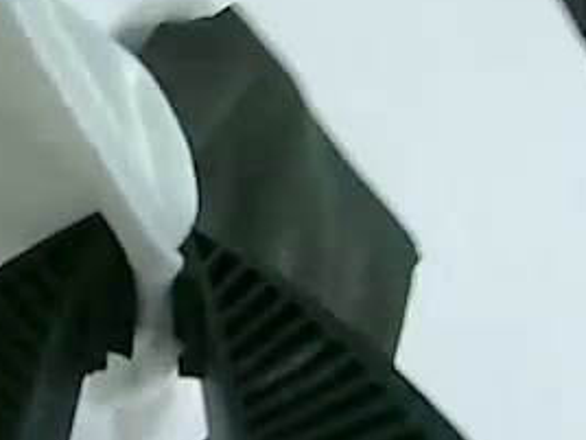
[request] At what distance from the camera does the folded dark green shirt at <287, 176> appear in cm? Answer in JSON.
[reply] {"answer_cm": 31.9}
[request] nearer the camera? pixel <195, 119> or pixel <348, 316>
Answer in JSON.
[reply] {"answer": "pixel <195, 119>"}
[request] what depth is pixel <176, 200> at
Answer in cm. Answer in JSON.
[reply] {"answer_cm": 13.6}
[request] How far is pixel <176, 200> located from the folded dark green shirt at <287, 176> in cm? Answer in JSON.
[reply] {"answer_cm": 18.5}
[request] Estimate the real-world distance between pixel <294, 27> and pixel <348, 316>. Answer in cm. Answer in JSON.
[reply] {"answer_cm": 10.3}
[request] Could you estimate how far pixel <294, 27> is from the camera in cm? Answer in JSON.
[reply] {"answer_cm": 34.9}
